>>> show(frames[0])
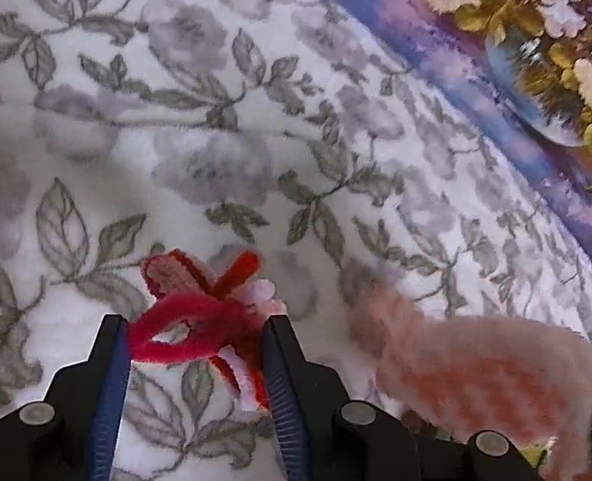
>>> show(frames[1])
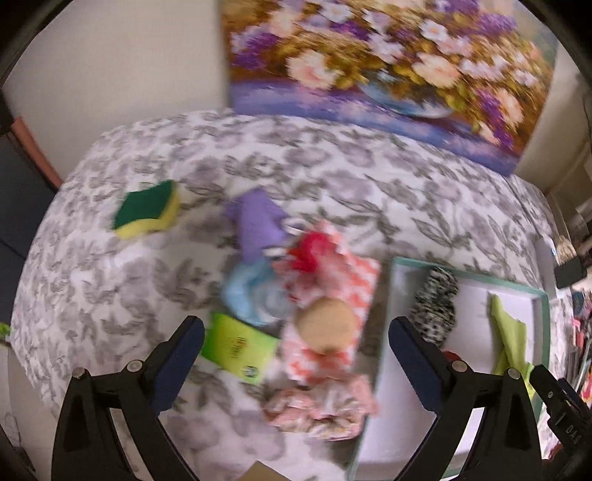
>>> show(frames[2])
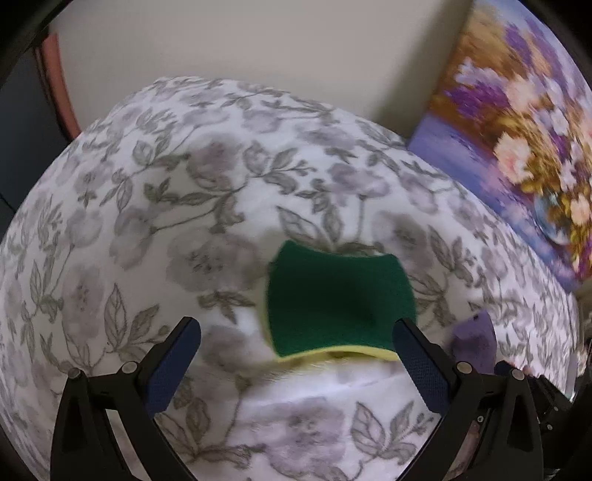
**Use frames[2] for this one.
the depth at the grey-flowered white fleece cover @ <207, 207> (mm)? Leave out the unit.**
183

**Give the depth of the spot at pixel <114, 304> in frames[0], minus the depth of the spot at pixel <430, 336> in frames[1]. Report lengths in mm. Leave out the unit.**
48

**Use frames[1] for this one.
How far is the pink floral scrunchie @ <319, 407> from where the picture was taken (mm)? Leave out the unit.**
155

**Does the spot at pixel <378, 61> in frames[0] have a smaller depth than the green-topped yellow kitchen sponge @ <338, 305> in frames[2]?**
no

